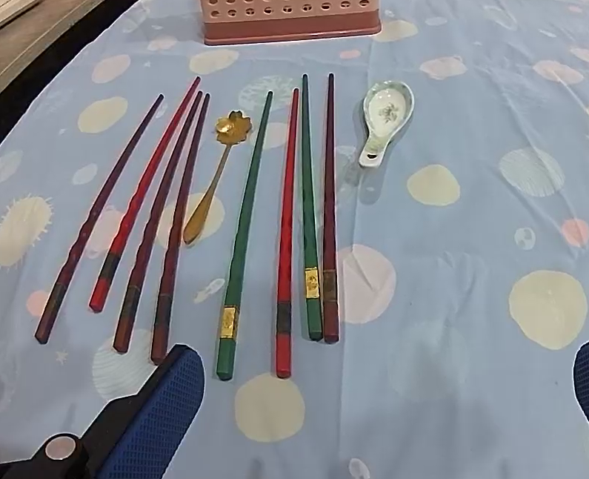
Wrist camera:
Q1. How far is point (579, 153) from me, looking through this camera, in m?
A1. 0.277 metres

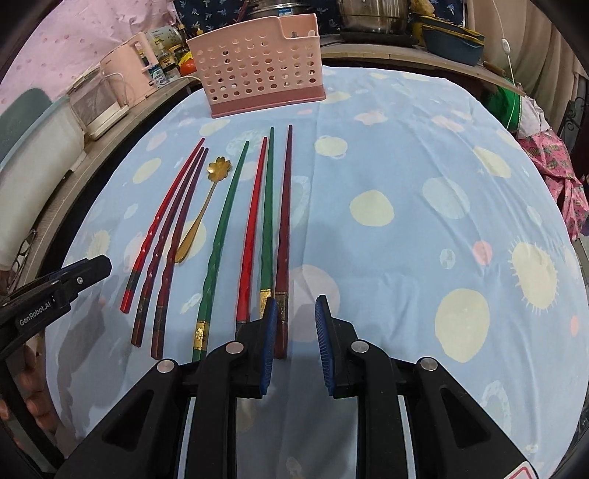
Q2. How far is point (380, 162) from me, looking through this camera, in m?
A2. 0.188 metres

